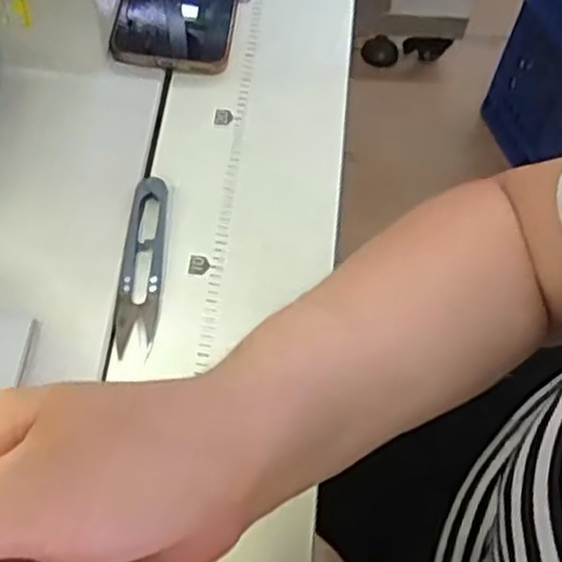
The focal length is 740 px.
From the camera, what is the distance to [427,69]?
1.452m

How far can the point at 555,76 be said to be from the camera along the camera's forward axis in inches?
43.85

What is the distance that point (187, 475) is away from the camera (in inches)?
7.96

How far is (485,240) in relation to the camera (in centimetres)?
34.3

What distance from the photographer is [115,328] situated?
1.298ft

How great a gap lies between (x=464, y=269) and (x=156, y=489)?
182mm

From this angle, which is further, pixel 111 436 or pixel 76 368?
pixel 76 368

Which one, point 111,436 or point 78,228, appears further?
point 78,228

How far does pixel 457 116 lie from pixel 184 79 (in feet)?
3.346

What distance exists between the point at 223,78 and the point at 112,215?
0.115 m

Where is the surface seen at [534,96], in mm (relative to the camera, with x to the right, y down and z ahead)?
(415, -307, 1212)

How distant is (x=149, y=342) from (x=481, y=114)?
113.4cm

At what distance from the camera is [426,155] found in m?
1.327

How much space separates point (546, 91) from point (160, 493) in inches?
44.00

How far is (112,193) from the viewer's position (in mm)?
422

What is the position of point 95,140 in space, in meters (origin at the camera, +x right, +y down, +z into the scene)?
(-0.113, -0.085, 0.434)

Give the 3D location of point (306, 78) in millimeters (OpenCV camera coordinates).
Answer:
(16, -126, 447)

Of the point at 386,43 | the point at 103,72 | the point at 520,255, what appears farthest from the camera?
the point at 386,43

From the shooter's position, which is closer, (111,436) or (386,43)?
(111,436)

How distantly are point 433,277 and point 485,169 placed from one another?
3.545 ft

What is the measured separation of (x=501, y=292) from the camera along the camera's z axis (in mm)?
328

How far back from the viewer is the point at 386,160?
1311mm

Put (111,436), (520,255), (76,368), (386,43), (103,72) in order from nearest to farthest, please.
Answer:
1. (111,436)
2. (520,255)
3. (76,368)
4. (103,72)
5. (386,43)
